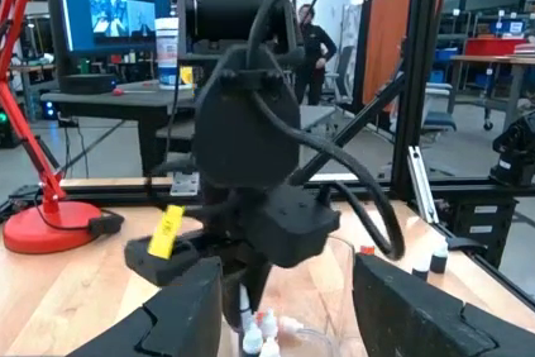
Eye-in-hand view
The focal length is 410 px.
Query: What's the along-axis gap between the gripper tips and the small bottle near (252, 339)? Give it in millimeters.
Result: 192 mm from the fingertips.
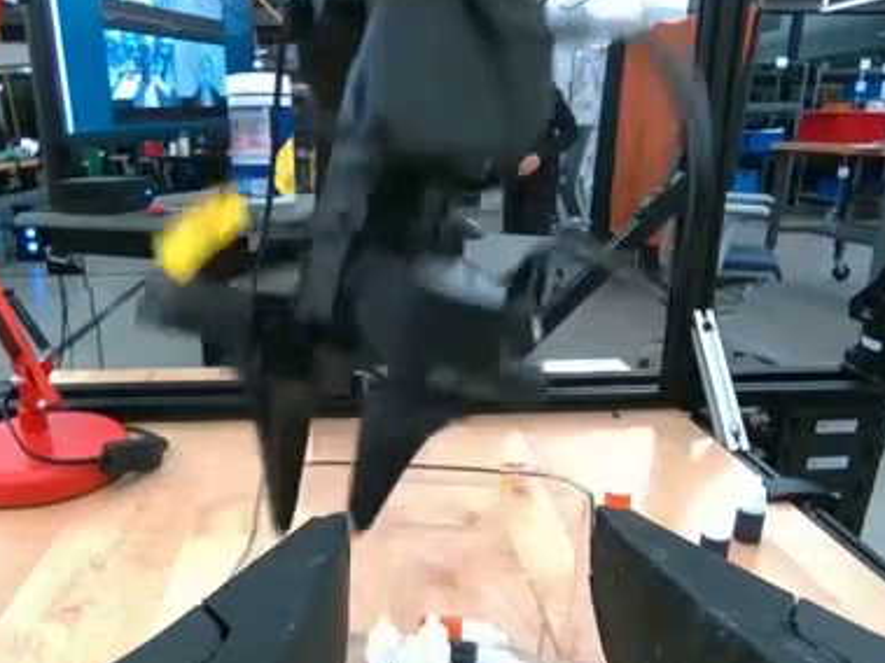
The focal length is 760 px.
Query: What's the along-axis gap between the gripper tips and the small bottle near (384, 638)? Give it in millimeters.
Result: 236 mm from the fingertips.
